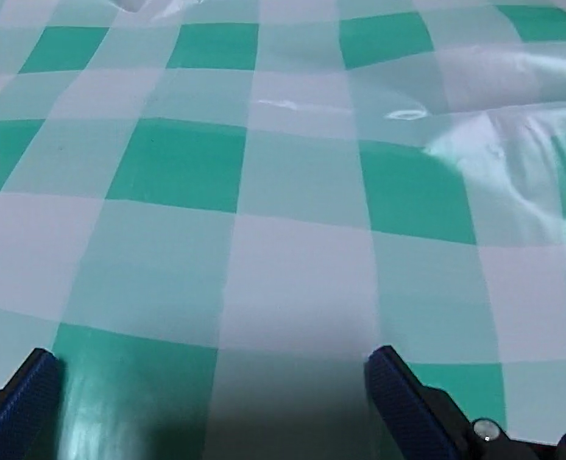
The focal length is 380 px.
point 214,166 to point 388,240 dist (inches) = 3
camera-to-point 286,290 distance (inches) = 5
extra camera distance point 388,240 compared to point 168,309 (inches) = 1
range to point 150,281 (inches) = 5
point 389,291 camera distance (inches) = 5
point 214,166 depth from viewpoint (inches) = 6
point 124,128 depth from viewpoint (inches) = 6
